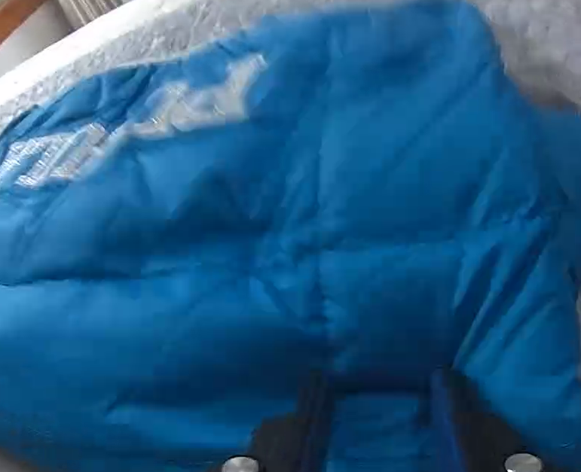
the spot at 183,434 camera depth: 12.1 centimeters
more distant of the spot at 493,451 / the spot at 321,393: The spot at 321,393
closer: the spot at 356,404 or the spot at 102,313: The spot at 356,404
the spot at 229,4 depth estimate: 42.5 centimeters
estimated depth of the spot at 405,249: 12.3 centimeters
